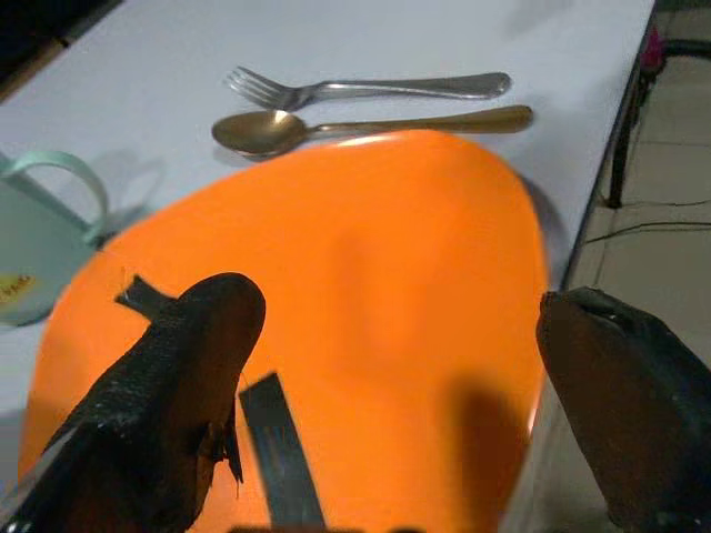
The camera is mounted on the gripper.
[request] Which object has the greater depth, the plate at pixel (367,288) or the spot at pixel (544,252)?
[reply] The plate at pixel (367,288)
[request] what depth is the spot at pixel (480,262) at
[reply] 17.0cm
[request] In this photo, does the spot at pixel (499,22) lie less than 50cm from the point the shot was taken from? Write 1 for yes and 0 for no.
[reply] 1
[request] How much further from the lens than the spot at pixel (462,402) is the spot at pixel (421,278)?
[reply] 3.5cm
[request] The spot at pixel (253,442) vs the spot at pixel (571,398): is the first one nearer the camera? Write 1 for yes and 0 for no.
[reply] 0
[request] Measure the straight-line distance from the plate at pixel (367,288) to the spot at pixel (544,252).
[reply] 7.0cm
